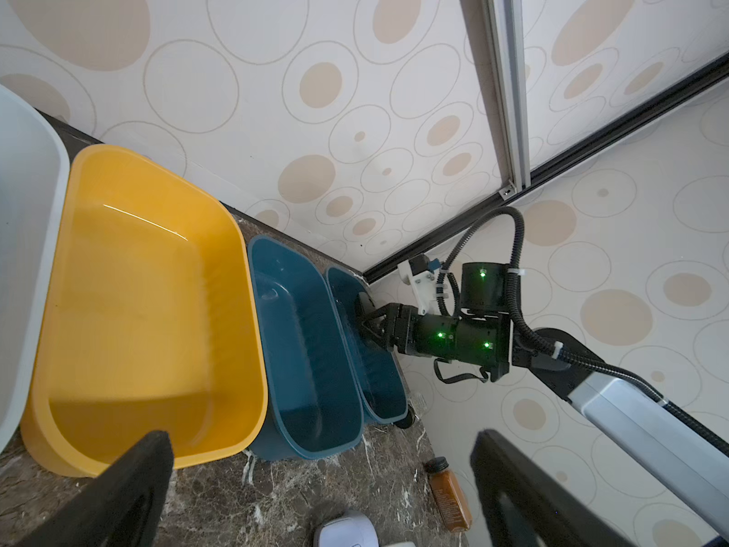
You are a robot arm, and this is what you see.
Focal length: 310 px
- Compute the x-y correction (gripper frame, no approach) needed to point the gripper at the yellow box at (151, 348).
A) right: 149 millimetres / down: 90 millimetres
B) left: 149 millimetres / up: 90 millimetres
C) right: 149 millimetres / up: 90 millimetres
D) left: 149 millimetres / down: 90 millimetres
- D)
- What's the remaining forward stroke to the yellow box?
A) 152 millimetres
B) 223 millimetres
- A)
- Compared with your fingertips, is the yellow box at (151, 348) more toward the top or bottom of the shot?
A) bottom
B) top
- B)
